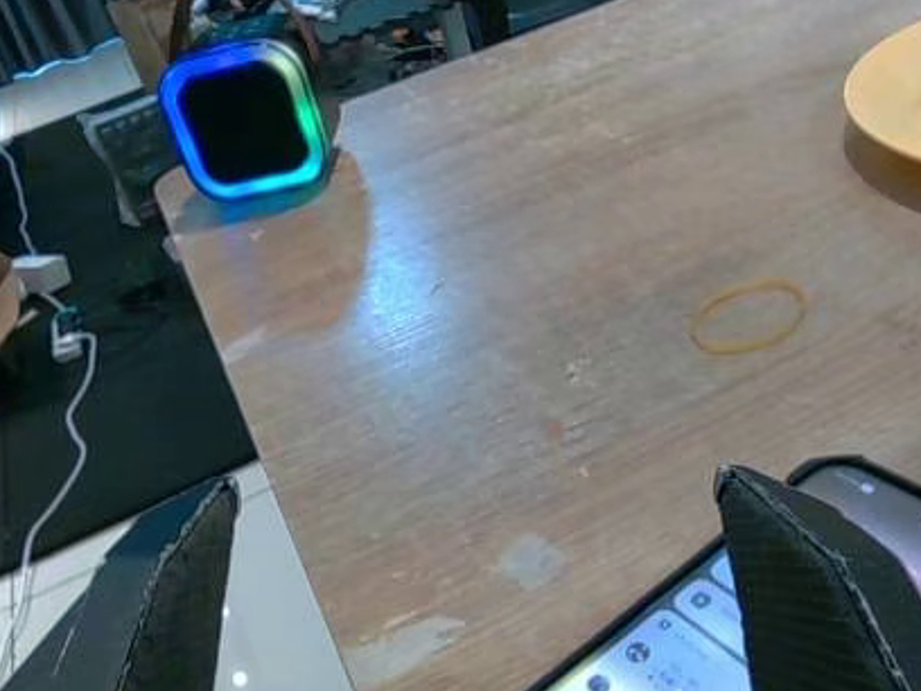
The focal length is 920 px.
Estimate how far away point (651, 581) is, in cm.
23.6
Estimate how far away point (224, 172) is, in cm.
50.8
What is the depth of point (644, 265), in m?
0.362
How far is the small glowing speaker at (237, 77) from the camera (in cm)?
49.9
